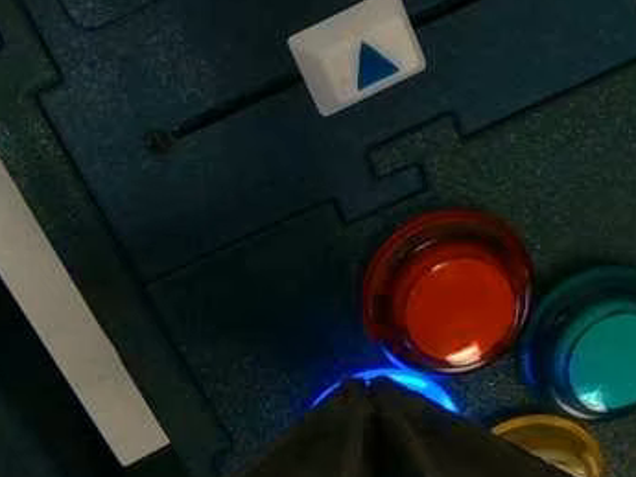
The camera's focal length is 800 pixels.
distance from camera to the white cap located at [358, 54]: 126 millimeters
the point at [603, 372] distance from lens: 151 millimeters
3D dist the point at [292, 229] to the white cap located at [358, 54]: 35 millimeters
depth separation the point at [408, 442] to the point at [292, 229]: 36 millimeters
